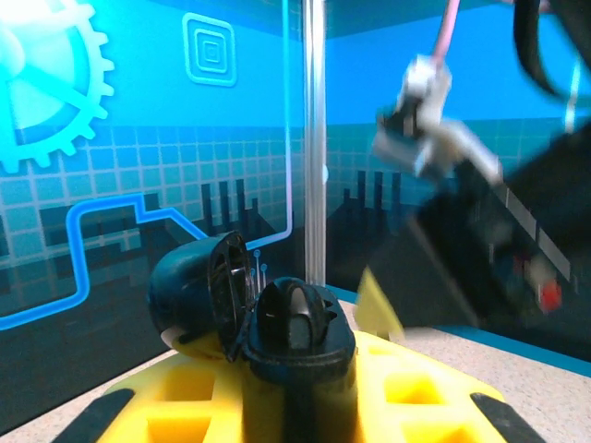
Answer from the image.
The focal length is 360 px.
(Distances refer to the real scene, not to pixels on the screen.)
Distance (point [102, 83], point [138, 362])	46 cm.
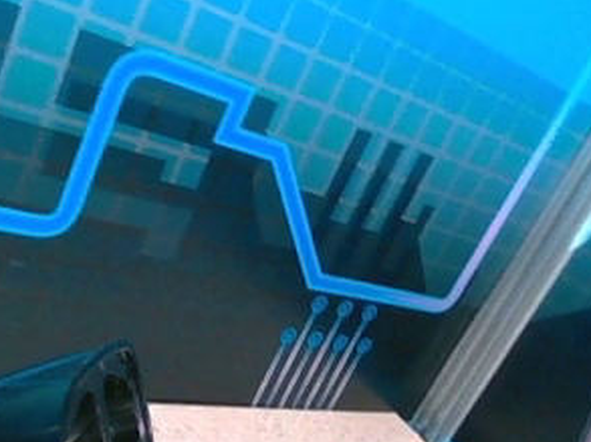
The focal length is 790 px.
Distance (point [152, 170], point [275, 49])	13 cm.
